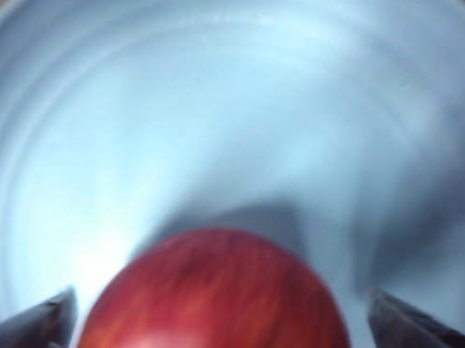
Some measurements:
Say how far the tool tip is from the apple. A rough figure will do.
5 centimetres
